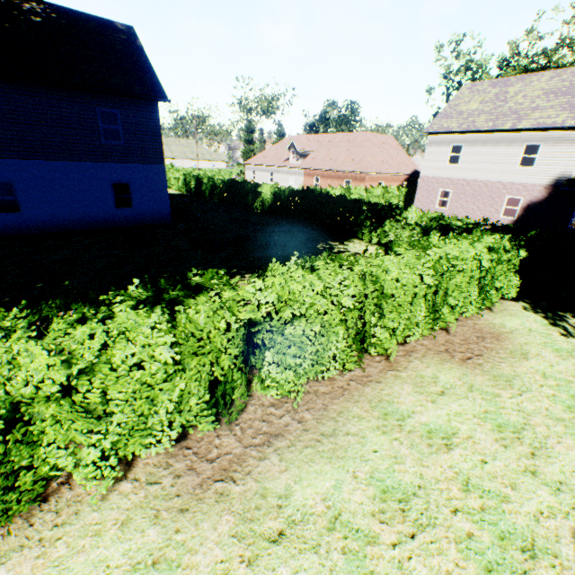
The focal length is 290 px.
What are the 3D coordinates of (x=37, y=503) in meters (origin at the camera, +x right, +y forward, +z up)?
(-2.98, 3.42, -2.57)

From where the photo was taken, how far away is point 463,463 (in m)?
4.35

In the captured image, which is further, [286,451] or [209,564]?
[286,451]

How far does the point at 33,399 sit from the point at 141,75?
756 inches

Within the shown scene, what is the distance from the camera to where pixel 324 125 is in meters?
48.2

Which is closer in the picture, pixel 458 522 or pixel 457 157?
pixel 458 522

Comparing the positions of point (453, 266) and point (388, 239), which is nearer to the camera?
point (453, 266)

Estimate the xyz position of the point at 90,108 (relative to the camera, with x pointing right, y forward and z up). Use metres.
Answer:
(-9.92, 14.47, 9.02)

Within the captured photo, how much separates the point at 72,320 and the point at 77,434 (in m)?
1.35

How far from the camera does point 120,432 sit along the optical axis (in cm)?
348

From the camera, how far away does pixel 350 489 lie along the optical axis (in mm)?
3914

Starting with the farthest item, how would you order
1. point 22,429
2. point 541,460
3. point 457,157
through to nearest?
point 457,157 → point 541,460 → point 22,429

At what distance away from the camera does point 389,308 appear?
6.01 m

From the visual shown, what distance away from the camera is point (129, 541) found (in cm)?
326

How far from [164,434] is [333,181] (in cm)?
3423

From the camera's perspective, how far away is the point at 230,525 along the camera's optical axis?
11.3ft

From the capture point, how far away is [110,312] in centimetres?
388

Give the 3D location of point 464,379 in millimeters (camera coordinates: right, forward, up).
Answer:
(3744, 6098, -1953)

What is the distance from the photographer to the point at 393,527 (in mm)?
3520

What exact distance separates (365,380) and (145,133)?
696 inches

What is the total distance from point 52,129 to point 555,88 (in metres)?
31.8

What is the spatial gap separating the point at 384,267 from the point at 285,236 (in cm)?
1130

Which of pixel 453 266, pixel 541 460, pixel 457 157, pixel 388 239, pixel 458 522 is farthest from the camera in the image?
pixel 457 157
